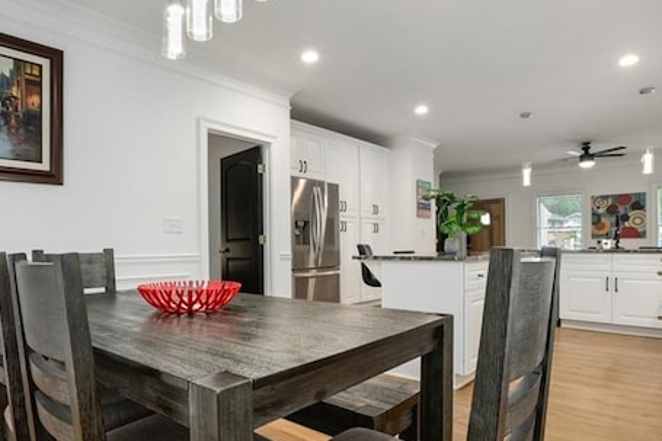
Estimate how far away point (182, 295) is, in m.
1.360
